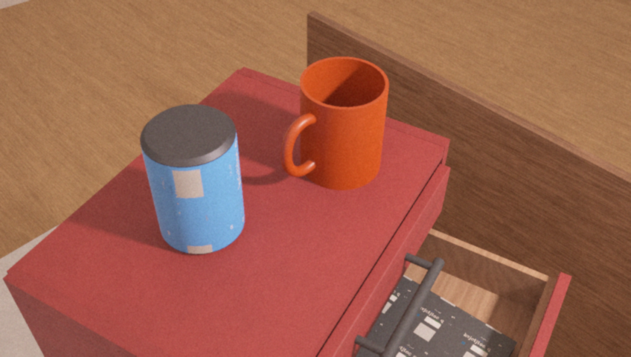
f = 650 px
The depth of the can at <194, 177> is 48.8 cm.
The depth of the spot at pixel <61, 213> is 236.6 cm.
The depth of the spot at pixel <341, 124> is 55.7 cm.
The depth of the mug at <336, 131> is 56.3 cm.
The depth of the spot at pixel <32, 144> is 263.2 cm.
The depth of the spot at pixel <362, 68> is 60.1 cm.
